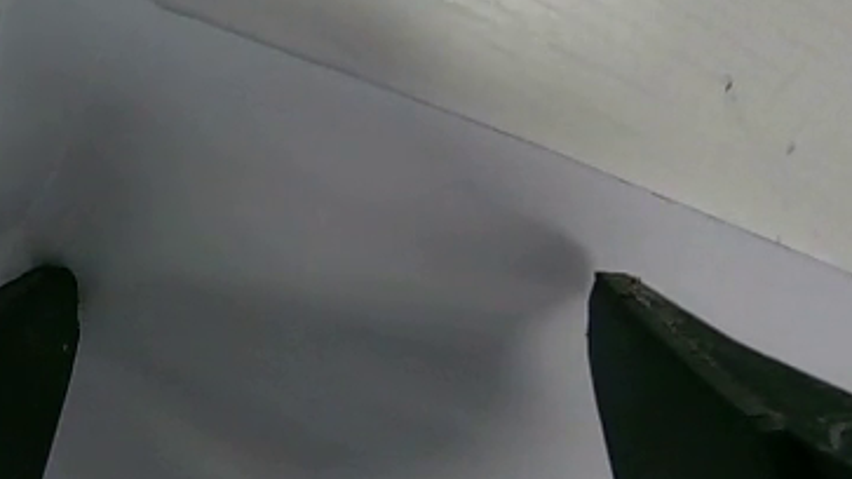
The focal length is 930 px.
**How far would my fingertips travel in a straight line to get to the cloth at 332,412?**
Approx. 32 millimetres.

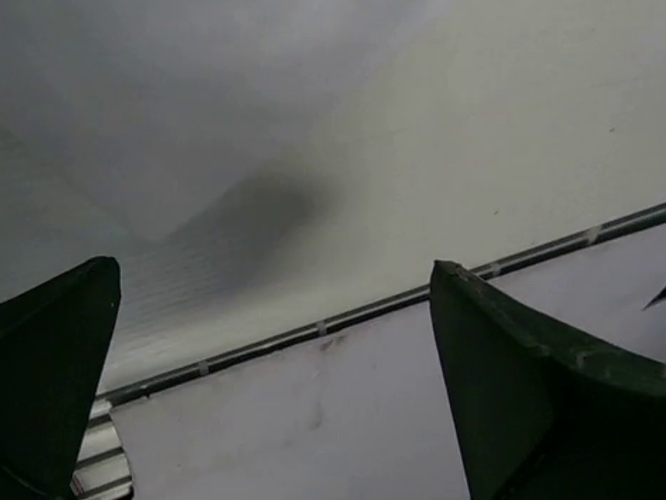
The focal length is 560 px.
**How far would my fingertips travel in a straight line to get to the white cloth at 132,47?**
Approx. 66 millimetres.

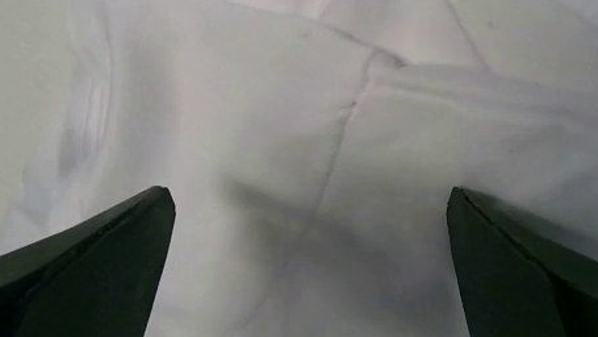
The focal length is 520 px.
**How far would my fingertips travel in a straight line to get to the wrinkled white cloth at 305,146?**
Approx. 29 millimetres.

